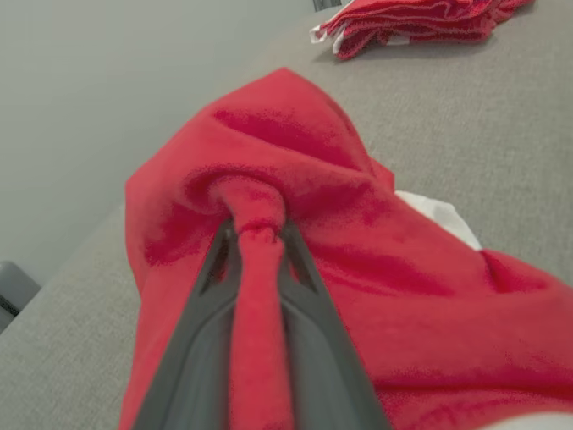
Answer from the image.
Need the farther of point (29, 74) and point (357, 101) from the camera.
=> Point (29, 74).
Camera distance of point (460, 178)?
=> 27.4 centimeters.
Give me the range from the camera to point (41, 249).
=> 61.4 centimeters.
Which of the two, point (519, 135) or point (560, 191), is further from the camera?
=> Point (519, 135).
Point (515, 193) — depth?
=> 25.5 centimeters.
